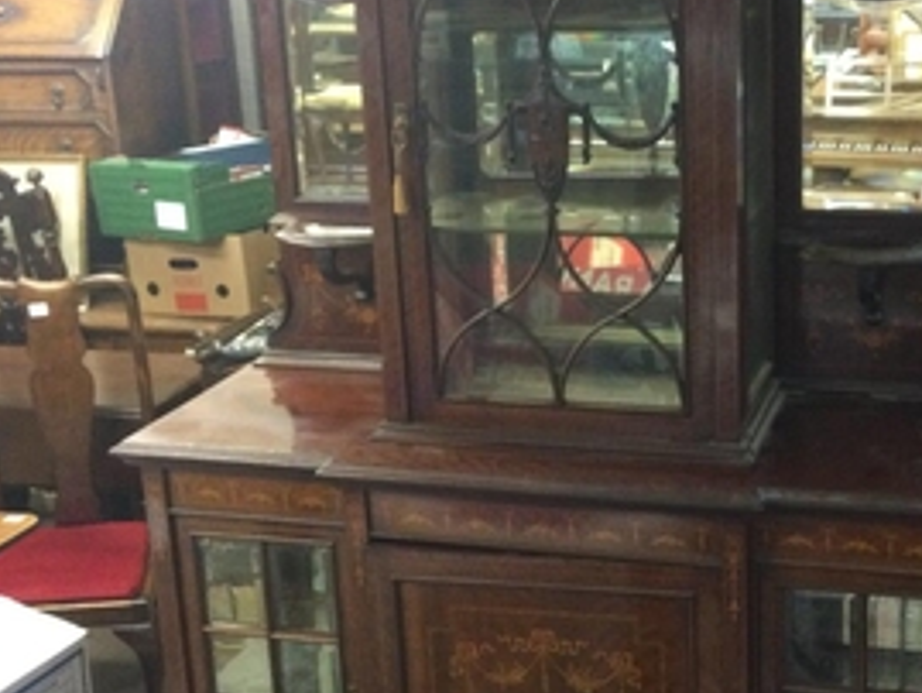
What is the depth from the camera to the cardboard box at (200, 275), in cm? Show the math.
Edge pixels: (126, 272), (276, 261)
True span parallel to the image plane ~ 36.6 cm
Span in pixels = sqrt((276 - 126)**2 + (272 - 261)**2) = 150 px
Focal length ~ 1460 px
Depth = focal length * true span / span in pixels = 1460 * 36.6 / 150 = 356.2 cm
